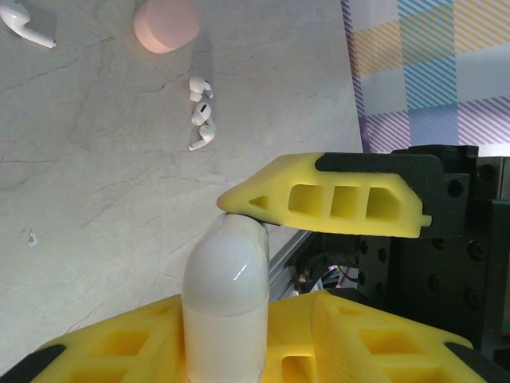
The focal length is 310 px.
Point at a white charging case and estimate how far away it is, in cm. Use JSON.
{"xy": [225, 279], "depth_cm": 7.1}
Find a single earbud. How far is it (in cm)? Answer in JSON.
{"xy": [21, 26], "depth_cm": 19.2}
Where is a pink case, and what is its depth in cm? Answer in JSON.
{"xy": [166, 23], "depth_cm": 25.1}
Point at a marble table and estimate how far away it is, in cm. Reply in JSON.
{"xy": [96, 160], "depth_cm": 23.5}
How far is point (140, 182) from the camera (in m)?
0.26
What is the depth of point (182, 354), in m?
0.08
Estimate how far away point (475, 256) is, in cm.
10.1
